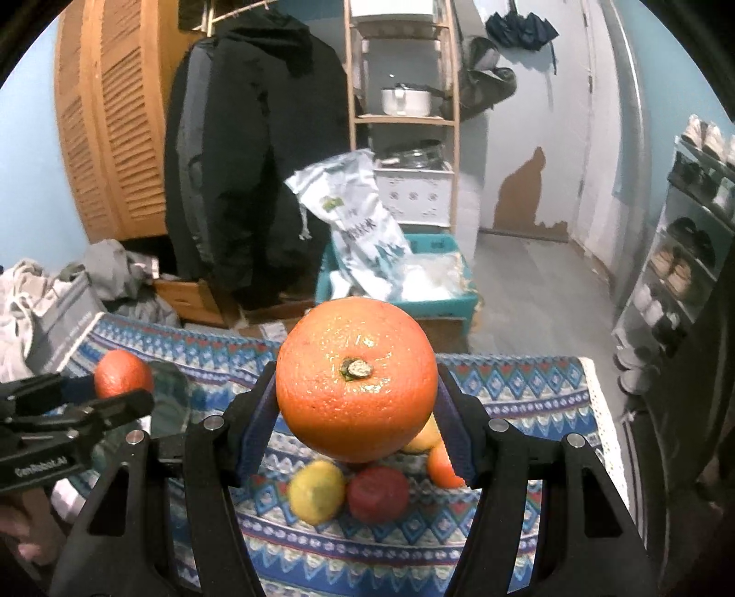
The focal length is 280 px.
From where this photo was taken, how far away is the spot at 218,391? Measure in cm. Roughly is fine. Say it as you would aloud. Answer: Forty centimetres
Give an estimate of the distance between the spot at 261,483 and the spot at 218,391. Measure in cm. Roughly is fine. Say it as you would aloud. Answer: Seventeen centimetres
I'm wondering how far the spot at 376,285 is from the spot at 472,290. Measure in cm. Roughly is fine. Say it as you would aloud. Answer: Twenty-one centimetres
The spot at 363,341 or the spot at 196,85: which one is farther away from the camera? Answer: The spot at 196,85
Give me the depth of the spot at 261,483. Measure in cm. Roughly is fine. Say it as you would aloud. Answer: Twenty-nine centimetres
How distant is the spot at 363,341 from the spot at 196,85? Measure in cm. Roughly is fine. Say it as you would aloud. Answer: Seventy-eight centimetres
